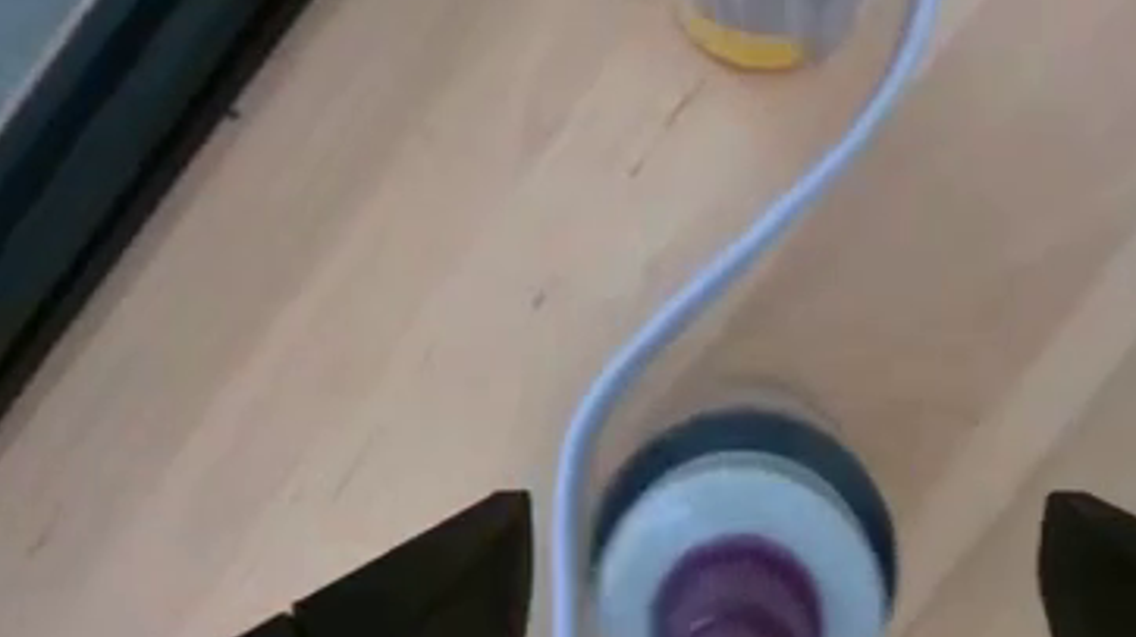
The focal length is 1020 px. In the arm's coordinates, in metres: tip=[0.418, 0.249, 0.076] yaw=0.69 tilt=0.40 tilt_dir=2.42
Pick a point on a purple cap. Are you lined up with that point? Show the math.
Purple cap: at (735, 604)
Going straight down, the gripper lands at: (793, 547)
Error right in the image ≈ -0.005 m
Error up in the image ≈ -0.002 m
Image right, in the arm's axes = (cos(yaw), sin(yaw)) = (cos(0.69), sin(0.69)) = (0.771, 0.637)
Image up, in the arm's axes = (-sin(yaw), cos(yaw)) = (-0.637, 0.771)
Move = error right × image right + error up × image up = -0.005 × (0.771, 0.637) + (-0.002) × (-0.637, 0.771) = (-0.003, -0.005) m
New position = tip + move = (0.418, 0.249) + (-0.003, -0.005) = (0.415, 0.244) m
Distance to move = √((-0.003)² + (-0.005)²) = 0.006 m
Lined up (within 0.02 m)? 0.006 < 0.02, so yes
